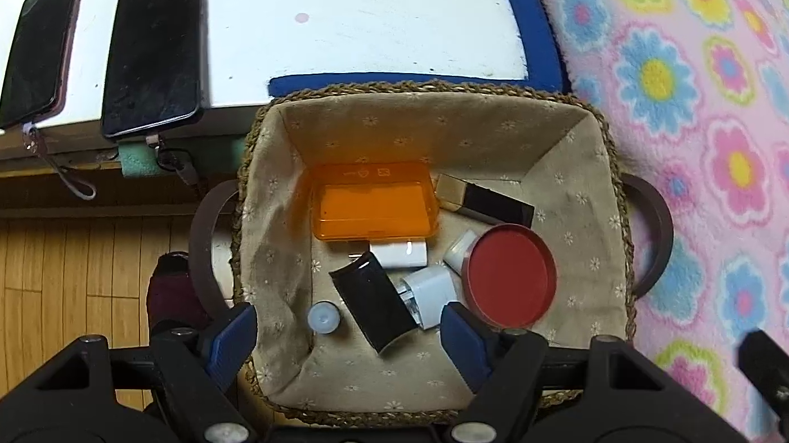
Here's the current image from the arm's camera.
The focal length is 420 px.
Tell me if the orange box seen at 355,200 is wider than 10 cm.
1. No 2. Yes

1

